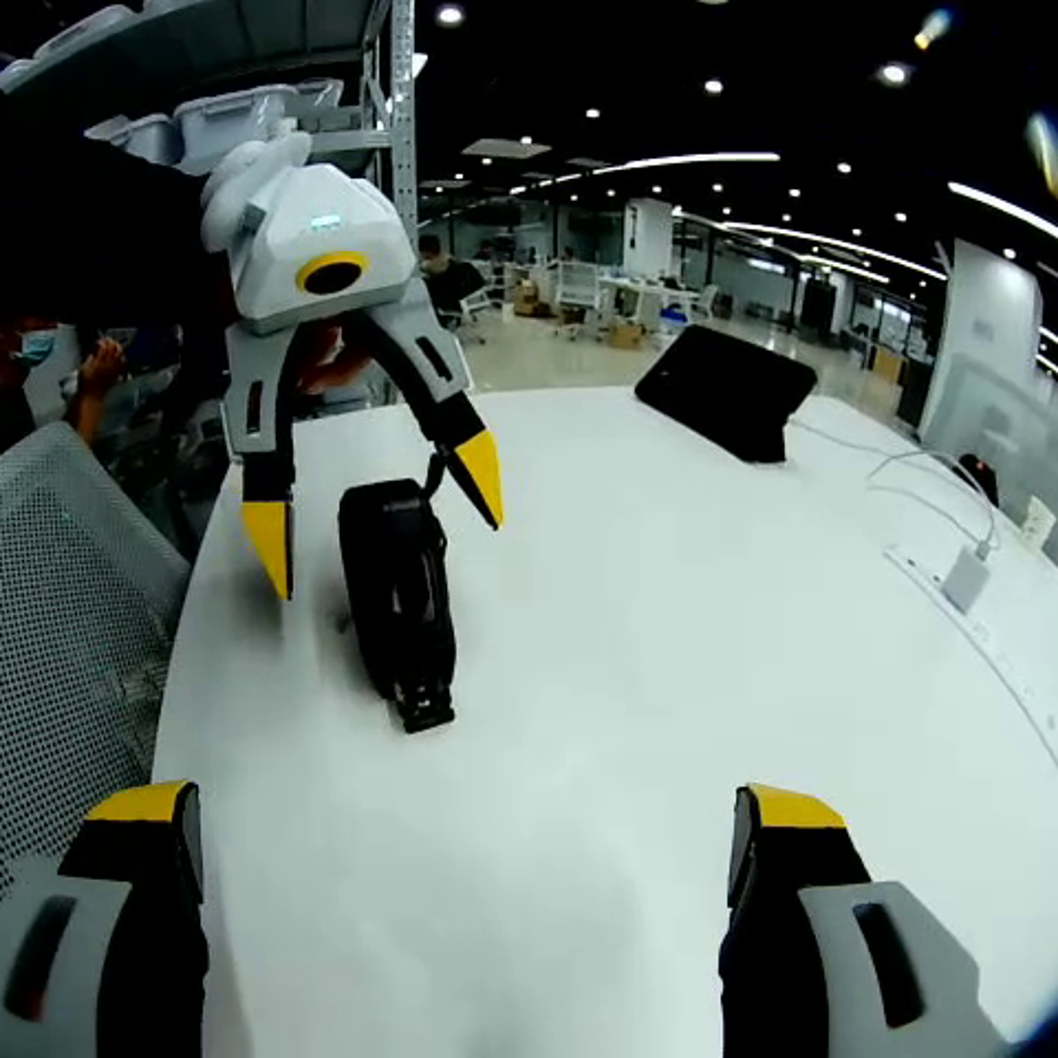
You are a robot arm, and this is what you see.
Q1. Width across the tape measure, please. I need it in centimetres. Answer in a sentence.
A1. It measures about 4.5 cm.

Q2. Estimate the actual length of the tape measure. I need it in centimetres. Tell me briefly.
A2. Around 11.5 cm long.

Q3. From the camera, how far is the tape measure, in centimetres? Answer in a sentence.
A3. The camera is 19.8 cm from the tape measure.

